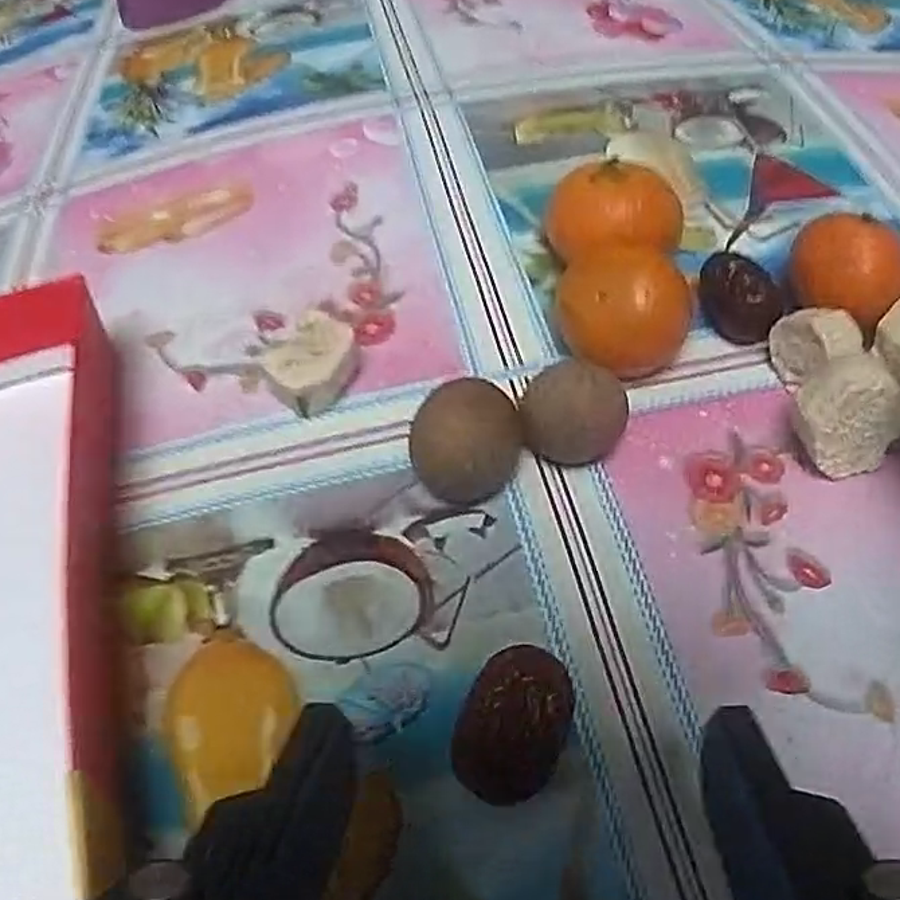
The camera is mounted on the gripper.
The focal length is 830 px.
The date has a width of 2.0 cm.
